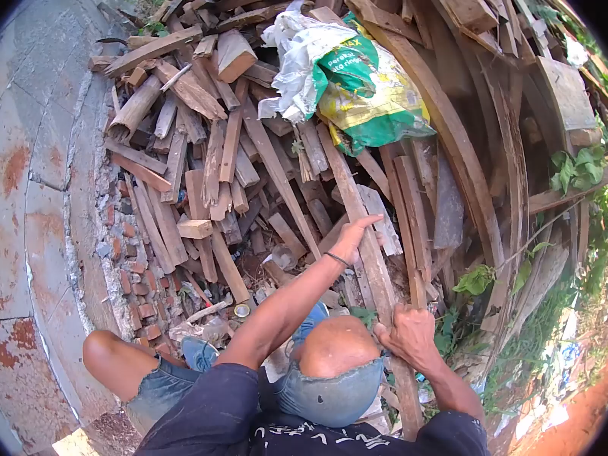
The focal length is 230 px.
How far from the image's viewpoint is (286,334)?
1.108 ft

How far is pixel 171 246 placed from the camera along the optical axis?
0.764 m

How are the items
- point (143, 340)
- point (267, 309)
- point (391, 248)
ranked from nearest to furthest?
point (267, 309) → point (143, 340) → point (391, 248)

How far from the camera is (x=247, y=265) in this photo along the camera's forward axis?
117.2cm

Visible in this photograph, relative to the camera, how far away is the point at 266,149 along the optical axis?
76.8 cm

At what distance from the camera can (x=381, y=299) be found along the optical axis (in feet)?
1.344

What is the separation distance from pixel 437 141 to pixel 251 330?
667mm

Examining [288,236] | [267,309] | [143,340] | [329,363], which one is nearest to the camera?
[329,363]

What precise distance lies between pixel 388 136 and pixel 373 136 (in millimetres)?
50

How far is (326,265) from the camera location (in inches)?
15.95

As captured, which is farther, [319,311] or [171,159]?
[171,159]

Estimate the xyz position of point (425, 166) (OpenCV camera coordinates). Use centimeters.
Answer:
(36.7, -18.7, 62.2)

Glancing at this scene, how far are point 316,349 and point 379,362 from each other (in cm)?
7.0

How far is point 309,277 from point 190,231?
1.811 feet

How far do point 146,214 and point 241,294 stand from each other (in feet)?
1.594

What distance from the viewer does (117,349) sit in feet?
0.867

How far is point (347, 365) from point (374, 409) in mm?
691

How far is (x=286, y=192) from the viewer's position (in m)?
0.778

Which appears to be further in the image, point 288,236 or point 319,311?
point 288,236

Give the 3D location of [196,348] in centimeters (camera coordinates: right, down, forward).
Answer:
(-30.6, 34.4, 55.3)

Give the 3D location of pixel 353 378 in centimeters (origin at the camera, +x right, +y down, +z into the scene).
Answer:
(4.9, 14.4, 18.7)

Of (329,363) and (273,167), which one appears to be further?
(273,167)

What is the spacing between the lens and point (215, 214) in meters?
0.779
